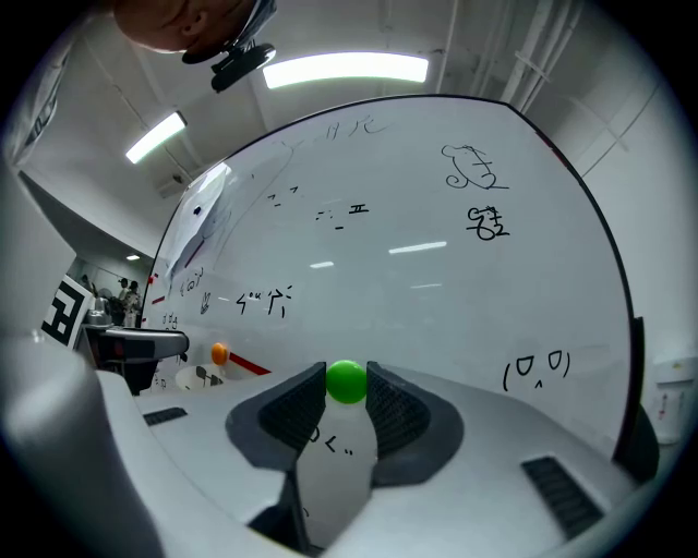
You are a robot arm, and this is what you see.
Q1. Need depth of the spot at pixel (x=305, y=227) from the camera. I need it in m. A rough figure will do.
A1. 0.20

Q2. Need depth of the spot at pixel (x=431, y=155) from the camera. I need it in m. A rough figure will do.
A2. 0.19

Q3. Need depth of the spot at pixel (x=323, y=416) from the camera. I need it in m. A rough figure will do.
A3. 0.13

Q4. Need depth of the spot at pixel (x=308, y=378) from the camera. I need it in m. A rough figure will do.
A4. 0.09

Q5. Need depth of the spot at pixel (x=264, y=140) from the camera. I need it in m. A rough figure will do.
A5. 0.37

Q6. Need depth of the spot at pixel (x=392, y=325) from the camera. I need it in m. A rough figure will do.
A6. 0.14

